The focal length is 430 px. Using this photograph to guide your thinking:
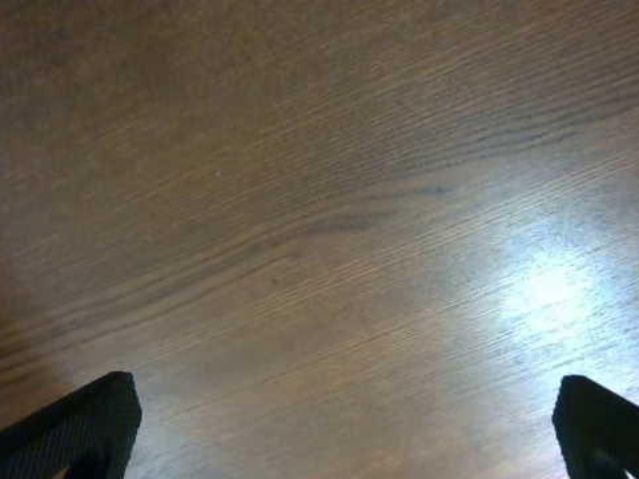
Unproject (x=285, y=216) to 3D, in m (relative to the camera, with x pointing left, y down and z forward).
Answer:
(0.019, -0.014, 0.253)

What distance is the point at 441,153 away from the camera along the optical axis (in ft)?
0.791

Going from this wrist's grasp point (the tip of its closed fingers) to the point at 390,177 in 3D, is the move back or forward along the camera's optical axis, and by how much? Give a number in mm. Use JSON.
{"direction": "forward", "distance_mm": 151}

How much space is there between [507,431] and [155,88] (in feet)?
1.071

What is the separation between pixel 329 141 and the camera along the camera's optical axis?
0.239 meters

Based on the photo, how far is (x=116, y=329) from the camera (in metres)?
0.277

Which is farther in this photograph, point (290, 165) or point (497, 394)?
point (497, 394)

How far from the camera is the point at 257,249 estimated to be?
0.853ft

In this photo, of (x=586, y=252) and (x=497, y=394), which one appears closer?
(x=586, y=252)

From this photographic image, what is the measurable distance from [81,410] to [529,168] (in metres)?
0.244

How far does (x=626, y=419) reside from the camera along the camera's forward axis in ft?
0.228

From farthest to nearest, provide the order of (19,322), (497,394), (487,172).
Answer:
(497,394) → (19,322) → (487,172)

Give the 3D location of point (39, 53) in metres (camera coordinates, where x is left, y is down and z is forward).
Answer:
(0.140, -0.093, 0.224)

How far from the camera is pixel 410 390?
0.297m

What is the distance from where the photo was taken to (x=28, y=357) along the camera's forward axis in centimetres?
28.4

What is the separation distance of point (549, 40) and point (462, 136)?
0.216 ft

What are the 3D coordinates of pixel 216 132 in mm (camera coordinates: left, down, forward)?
(55, -58, 237)

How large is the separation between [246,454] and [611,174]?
30.5 centimetres

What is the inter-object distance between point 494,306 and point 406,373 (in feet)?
0.243

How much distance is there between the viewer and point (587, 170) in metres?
0.245

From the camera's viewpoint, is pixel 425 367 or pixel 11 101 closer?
pixel 11 101

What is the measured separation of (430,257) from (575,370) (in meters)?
0.143

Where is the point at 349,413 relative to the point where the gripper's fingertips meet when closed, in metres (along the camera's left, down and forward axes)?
(-0.016, 0.087, 0.208)

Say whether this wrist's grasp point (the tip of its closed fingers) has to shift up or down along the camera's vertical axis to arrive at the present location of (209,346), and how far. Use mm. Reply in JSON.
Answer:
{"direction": "down", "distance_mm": 34}

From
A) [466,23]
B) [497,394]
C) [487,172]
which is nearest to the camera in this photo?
[466,23]

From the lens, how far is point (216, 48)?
223 millimetres

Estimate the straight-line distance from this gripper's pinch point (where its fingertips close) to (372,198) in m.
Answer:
0.167
